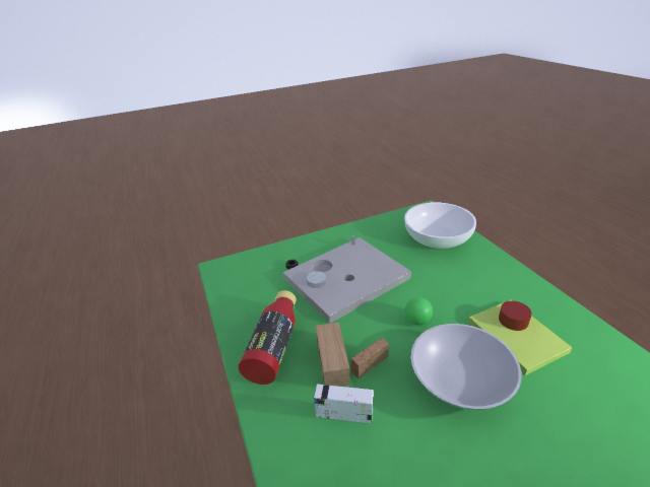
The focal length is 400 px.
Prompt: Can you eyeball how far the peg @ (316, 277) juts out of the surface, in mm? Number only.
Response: 10

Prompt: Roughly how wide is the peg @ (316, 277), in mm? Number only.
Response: 32

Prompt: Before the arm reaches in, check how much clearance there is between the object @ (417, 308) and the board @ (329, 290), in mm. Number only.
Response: 57

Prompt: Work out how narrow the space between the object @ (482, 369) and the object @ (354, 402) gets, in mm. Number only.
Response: 57

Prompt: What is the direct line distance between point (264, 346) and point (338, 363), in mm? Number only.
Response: 95

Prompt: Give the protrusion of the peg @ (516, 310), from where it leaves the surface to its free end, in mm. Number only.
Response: 20

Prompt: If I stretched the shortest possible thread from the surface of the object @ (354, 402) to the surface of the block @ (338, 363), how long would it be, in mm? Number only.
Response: 22

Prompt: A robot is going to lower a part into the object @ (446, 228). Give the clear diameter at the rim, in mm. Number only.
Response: 121

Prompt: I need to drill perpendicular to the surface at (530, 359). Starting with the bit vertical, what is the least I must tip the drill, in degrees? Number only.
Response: 0

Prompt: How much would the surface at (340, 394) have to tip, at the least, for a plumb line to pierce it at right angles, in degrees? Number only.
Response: 1

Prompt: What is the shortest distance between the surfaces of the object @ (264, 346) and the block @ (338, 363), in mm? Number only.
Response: 33

